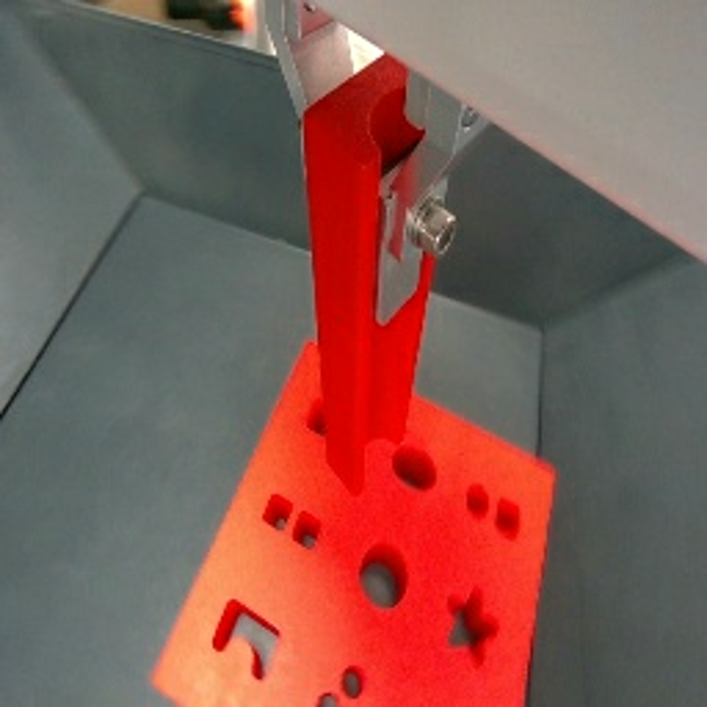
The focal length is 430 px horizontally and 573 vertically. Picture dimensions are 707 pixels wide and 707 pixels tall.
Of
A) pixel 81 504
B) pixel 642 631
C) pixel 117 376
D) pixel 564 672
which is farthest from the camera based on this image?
pixel 117 376

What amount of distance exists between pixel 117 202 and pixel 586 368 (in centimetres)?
52.7

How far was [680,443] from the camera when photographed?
1.047 ft

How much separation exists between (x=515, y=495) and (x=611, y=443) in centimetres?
9.4

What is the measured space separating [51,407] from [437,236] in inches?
16.56

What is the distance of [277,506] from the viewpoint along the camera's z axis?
344mm

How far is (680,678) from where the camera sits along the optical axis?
26.8 cm

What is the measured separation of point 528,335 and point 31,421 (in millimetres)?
504

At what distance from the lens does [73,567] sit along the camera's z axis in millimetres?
351

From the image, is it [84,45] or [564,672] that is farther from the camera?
[84,45]

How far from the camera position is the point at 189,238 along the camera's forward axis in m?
0.50

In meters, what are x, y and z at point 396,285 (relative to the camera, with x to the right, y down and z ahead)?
(0.019, -0.019, 0.158)

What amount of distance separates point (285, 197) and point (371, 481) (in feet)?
0.85

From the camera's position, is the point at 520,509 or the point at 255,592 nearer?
the point at 255,592

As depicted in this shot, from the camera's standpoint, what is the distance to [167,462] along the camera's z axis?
1.285 ft

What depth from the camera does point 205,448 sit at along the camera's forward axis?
399mm

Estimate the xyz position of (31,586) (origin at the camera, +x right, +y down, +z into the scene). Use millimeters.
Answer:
(-253, 141, 344)

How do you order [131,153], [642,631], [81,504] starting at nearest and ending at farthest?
1. [642,631]
2. [81,504]
3. [131,153]

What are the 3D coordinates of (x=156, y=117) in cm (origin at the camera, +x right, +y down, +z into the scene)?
(-20.7, -19.4, 46.8)

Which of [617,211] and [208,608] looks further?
[617,211]

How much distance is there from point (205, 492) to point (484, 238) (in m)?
0.32

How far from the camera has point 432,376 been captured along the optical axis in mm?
442

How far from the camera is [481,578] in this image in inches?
12.47
